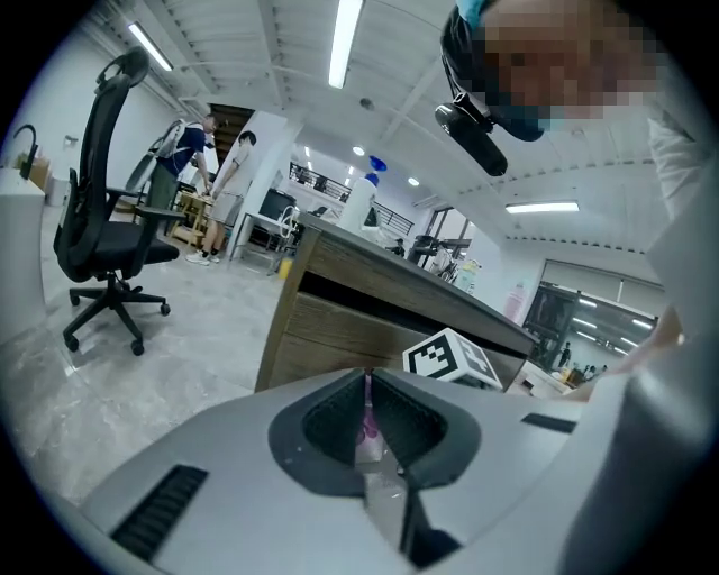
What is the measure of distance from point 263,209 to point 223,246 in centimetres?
92.9

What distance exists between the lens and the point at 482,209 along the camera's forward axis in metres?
3.017

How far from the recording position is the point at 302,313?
0.708 ft

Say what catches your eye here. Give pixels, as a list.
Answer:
- black office chair (107, 237)

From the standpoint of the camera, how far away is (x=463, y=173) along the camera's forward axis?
2.366 meters

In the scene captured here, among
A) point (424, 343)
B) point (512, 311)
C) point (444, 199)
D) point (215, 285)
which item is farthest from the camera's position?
point (444, 199)

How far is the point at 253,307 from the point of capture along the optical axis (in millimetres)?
1319

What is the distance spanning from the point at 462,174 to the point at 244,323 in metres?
3.700

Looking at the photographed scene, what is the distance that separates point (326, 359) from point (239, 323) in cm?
113.6

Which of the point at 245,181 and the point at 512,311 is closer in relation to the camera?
the point at 512,311

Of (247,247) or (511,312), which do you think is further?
(247,247)

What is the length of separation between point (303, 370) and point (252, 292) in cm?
168.5

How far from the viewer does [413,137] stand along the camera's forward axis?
2.072m

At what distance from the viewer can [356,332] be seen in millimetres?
243

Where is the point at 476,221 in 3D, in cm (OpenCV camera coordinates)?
(262.5, -150.4, 332.2)

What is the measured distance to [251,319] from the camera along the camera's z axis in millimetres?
1145

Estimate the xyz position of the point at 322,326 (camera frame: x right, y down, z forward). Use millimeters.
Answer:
(-55, 54, 227)

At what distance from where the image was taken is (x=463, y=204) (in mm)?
3104
